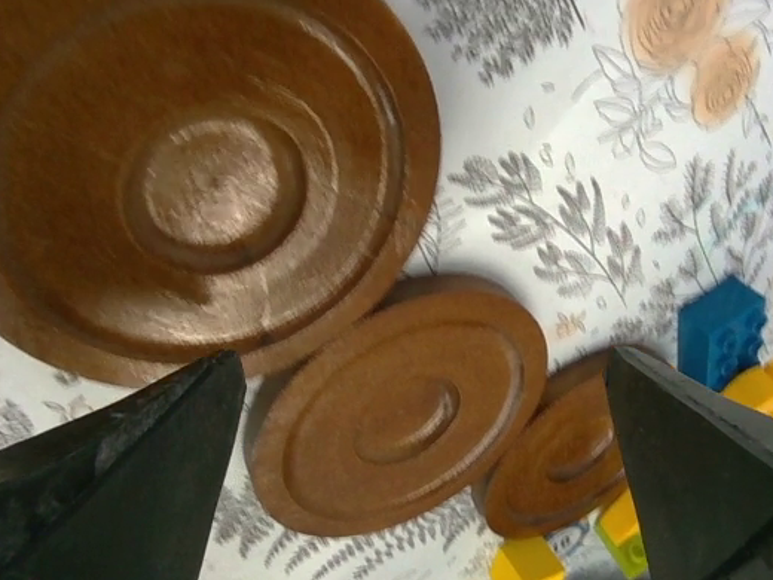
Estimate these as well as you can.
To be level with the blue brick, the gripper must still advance 3.2 inches.
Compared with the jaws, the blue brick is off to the right.
